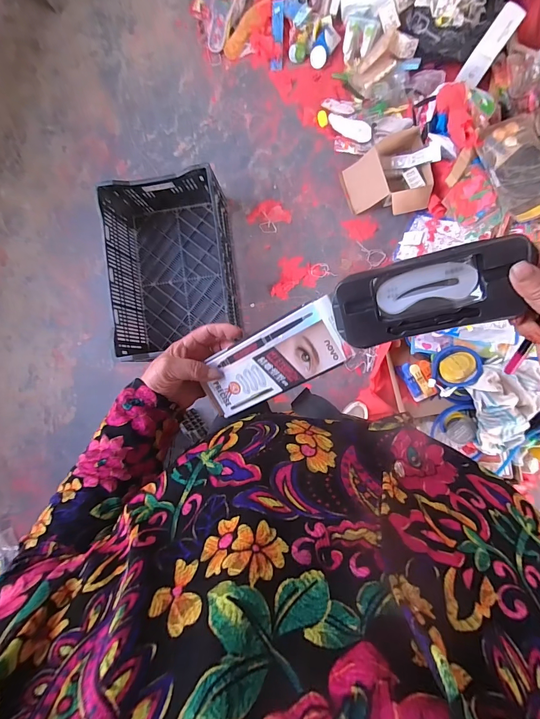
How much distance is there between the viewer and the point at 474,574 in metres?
0.176

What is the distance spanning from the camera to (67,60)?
1.388 m

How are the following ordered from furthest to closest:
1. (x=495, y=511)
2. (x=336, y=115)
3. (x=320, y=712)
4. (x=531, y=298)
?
1. (x=336, y=115)
2. (x=531, y=298)
3. (x=495, y=511)
4. (x=320, y=712)

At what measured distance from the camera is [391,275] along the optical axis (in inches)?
12.03

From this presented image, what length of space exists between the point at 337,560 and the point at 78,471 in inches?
11.63

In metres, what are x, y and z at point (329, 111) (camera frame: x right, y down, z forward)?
(0.221, -0.921, 1.254)

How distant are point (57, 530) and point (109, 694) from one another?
239 mm

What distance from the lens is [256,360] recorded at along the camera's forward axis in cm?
37.4

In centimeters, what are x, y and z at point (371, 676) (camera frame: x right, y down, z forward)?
(3.6, 11.3, 12.0)

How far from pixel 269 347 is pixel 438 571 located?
0.244 m

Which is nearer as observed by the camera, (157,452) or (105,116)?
(157,452)

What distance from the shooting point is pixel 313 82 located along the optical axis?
4.237 ft

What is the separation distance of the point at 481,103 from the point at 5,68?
182.8 centimetres

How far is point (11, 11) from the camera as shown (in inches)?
54.61

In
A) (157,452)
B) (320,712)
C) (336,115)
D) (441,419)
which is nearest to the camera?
(320,712)

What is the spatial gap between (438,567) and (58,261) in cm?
162.1

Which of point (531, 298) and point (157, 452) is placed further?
point (157, 452)

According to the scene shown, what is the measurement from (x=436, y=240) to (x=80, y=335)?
1.407 m

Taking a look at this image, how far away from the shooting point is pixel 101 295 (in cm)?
138.2

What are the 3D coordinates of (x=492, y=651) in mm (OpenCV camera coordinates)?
(92, 120, 139)

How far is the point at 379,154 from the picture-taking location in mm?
1229

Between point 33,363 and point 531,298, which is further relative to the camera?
point 33,363

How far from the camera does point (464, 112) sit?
106.6cm
